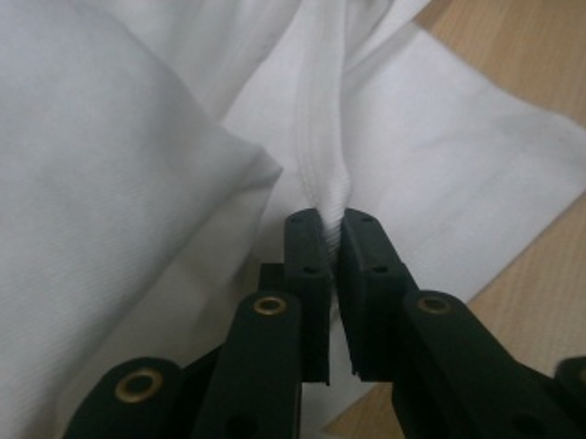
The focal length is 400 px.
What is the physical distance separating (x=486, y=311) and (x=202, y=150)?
9.5cm

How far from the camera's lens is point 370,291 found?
0.075 meters

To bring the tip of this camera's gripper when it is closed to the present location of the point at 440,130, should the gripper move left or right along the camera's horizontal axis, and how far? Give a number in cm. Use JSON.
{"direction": "right", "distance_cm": 4.1}

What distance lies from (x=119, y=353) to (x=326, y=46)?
0.110 m

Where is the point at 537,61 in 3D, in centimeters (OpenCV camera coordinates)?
(8.7, -5.6, 14.1)

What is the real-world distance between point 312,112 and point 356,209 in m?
0.035

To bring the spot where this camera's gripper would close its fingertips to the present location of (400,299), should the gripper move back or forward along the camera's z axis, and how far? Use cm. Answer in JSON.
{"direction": "back", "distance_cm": 3.9}

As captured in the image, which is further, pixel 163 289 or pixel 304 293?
pixel 163 289

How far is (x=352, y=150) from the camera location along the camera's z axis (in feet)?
0.382

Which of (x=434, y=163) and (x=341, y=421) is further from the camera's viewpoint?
(x=434, y=163)

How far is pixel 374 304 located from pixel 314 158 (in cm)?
5.3

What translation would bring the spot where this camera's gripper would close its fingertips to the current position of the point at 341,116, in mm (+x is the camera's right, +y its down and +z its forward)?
(7, -39, 9)

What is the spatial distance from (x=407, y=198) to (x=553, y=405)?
8.2 centimetres

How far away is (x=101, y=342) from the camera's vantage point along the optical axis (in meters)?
0.097

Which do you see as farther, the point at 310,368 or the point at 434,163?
the point at 434,163

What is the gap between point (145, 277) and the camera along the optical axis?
0.327 ft

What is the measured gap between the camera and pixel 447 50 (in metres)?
0.145

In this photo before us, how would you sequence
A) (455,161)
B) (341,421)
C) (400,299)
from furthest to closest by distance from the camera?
(455,161) → (341,421) → (400,299)

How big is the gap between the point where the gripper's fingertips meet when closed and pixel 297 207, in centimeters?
1.3

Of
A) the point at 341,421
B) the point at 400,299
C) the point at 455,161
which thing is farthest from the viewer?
the point at 455,161

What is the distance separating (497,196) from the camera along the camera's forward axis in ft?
0.406

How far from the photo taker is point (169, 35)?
0.136m

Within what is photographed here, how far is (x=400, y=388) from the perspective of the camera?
0.243 ft

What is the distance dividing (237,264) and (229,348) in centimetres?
4.4

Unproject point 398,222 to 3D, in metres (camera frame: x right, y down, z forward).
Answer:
(0.032, 0.001, 0.121)

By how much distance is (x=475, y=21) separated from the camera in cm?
14.9

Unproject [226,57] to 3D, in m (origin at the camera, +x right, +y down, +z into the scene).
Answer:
(-0.024, -0.057, 0.139)
